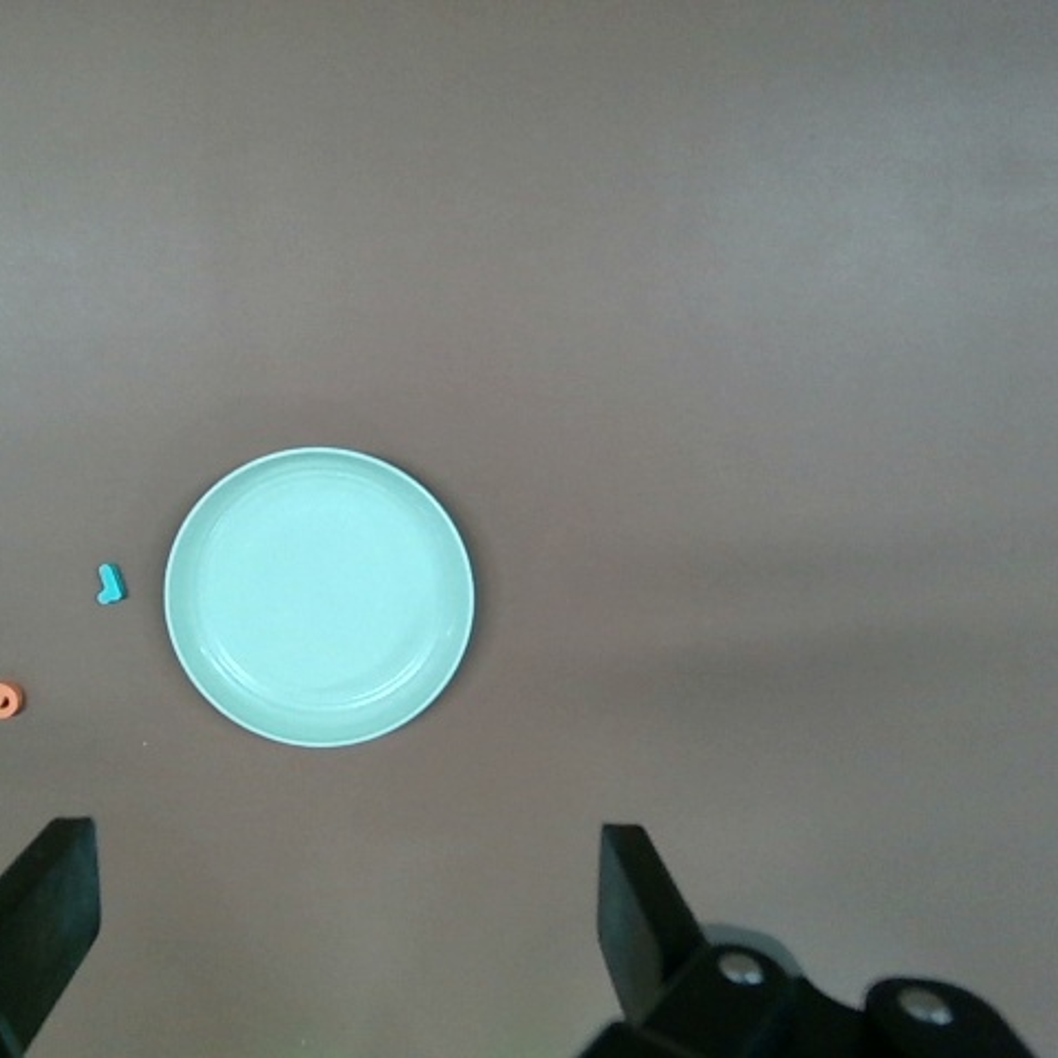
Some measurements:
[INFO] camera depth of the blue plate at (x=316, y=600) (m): 0.57
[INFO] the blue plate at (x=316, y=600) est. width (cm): 20
